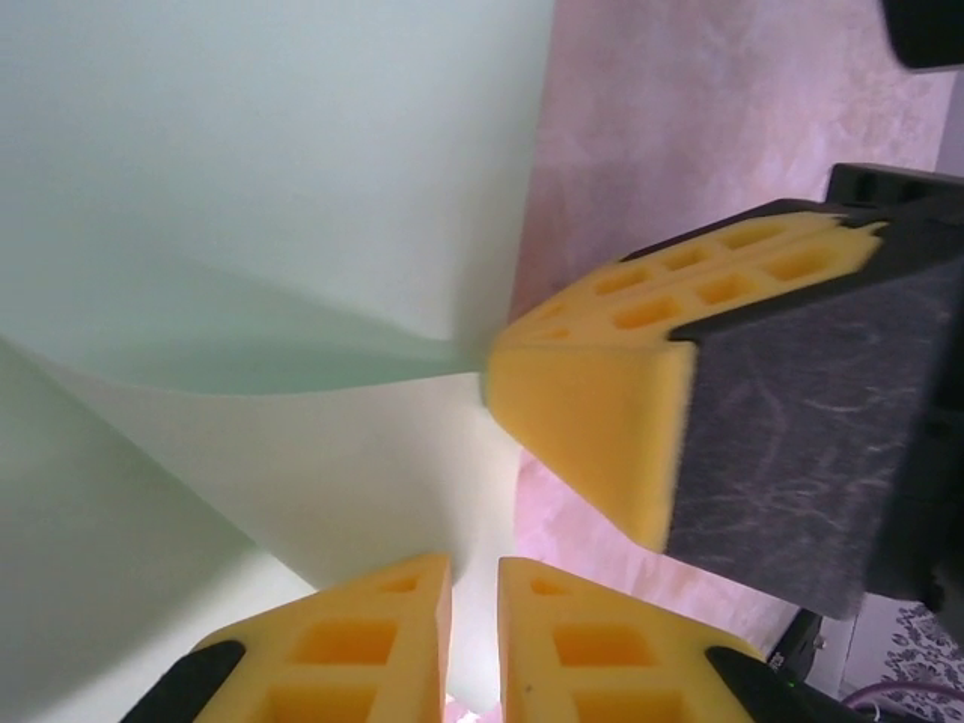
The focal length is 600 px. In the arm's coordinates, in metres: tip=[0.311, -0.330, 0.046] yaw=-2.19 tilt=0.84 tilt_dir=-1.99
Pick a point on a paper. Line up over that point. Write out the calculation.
Paper: pixel (262, 202)
Spot straight below the gripper: (409, 541)
Offset right in the image ≈ -0.015 m
Offset up in the image ≈ 0.058 m
Image right, in the arm's axes = (cos(yaw), sin(yaw)) = (cos(-2.19), sin(-2.19)) = (-0.580, -0.814)
Image up, in the arm's axes = (-sin(yaw), cos(yaw)) = (0.814, -0.580)
Move = offset right × image right + offset up × image up = -0.015 × (-0.580, -0.814) + 0.058 × (0.814, -0.580) = (0.056, -0.021) m
Goal = tip + move = (0.311, -0.330) + (0.056, -0.021) = (0.367, -0.351) m
Length of the move = √(0.056² + (-0.021)²) = 0.060 m
Already lined up (within 0.02 m)? 0.060 ≥ 0.02, so no
